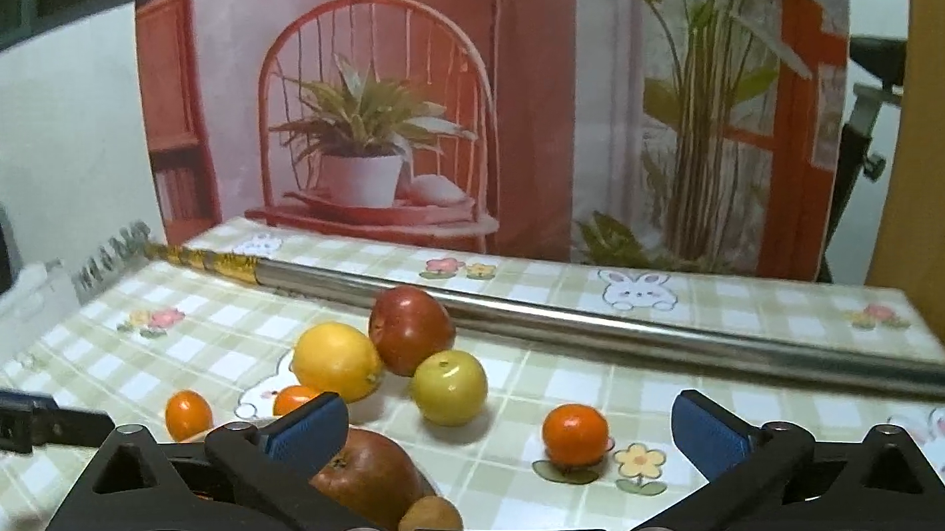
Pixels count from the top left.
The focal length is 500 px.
1. Is the small mandarin on the right-hand or left-hand side of the small brown fruit seen at 429,518 in this picture?
1) right
2) left
1)
2. For reaching the small mandarin, does the small brown fruit seen at 429,518 go up or down in the picture?
1) down
2) up
2)
3. Is the small mandarin more than 6cm wide from edge to edge?
1) No
2) Yes
1)
